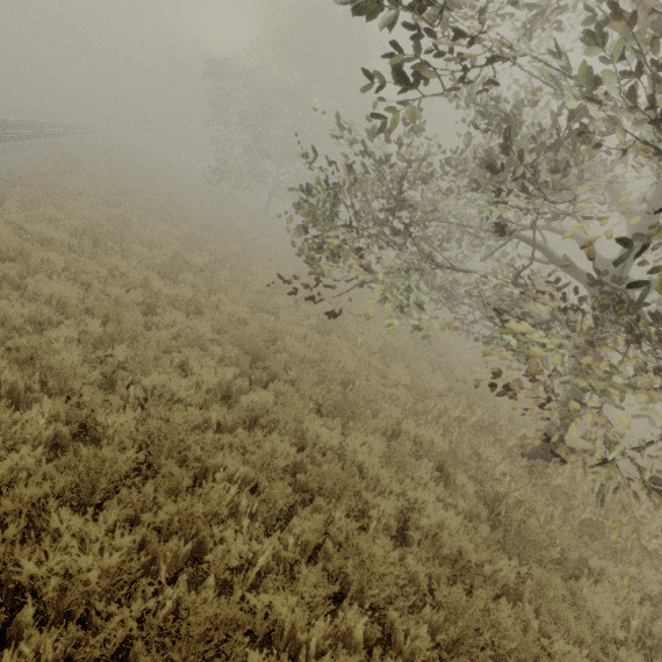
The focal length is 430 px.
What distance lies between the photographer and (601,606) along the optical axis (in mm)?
5201

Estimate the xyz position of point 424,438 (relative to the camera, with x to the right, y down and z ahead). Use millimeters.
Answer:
(1707, 1893, 7799)

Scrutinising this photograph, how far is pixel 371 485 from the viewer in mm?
6291

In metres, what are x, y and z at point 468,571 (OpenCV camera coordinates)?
(1.79, 3.08, 5.69)

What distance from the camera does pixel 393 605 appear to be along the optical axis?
15.2 feet

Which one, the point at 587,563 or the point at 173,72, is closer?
the point at 587,563

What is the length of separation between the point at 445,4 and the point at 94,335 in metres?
6.72

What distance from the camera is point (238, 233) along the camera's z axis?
2239 centimetres

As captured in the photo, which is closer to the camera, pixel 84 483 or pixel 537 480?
pixel 84 483

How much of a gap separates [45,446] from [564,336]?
21.2 feet

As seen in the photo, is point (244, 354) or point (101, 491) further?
point (244, 354)

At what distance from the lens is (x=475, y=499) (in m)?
7.13

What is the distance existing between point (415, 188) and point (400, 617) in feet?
21.8

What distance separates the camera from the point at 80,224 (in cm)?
1262

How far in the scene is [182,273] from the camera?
39.3 ft

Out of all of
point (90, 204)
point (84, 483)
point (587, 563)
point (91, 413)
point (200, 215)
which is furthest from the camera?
point (200, 215)

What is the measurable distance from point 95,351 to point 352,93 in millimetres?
30400

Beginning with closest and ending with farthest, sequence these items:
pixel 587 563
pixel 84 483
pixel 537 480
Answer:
pixel 84 483, pixel 587 563, pixel 537 480

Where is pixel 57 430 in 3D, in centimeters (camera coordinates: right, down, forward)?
(-313, 112, 540)

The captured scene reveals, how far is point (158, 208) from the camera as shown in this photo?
19.9 meters

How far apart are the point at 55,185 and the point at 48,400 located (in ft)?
45.2
